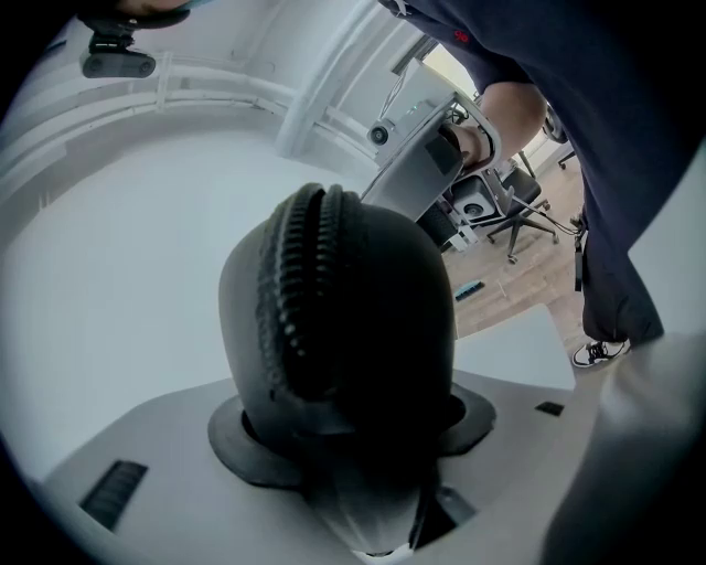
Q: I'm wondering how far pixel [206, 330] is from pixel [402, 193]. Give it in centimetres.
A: 59.6 cm
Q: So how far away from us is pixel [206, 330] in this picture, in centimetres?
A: 39.1 cm
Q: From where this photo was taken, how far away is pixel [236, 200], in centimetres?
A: 70.4 cm
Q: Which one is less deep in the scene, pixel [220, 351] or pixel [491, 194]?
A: Pixel [491, 194]
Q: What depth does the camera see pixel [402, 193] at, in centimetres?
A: 8.1 cm
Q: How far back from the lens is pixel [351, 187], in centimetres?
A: 157.5 cm
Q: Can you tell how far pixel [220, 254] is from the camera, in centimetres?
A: 53.2 cm
